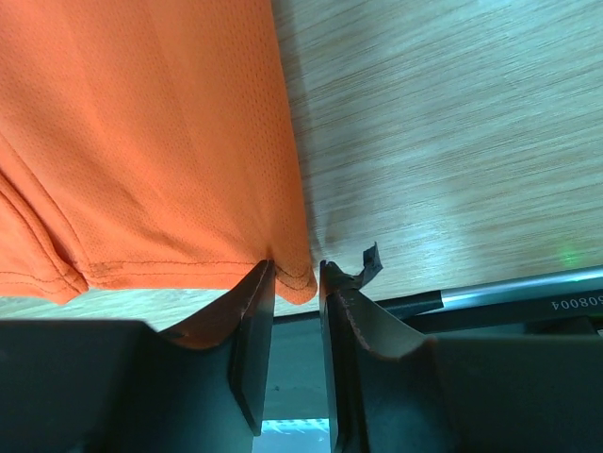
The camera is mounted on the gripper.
(1) What distance is the spot at pixel (512, 196) from the camera at, in millimeters? Leave out the unit.
Solution: 124
(2) Is the spot at pixel (480, 81) or the spot at pixel (4, 136) the nearer one?
Solution: spot at pixel (480, 81)
(3) The spot at pixel (537, 30) is how far from the camera, in millimeters? Leave out the unit.
Solution: 92
(4) Say the depth of the spot at pixel (65, 275). Give it in millimeters. Leave out the unit.
Solution: 185
